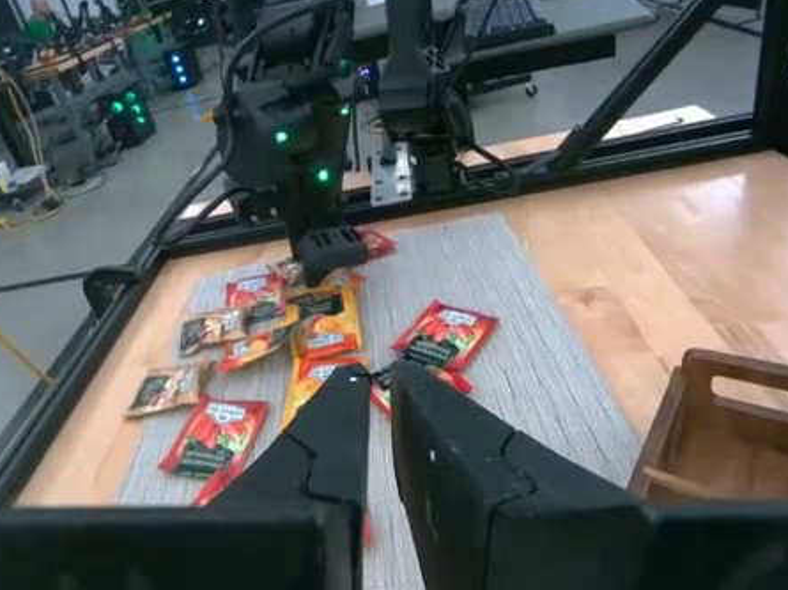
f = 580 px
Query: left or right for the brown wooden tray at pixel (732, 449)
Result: Right.
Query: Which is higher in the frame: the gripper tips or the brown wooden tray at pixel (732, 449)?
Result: The gripper tips are higher in the frame.
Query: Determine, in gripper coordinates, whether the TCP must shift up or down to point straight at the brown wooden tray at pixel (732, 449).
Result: Go down.
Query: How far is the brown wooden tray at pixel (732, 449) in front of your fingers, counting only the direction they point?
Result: Roughly 17.1cm ahead of the tips.
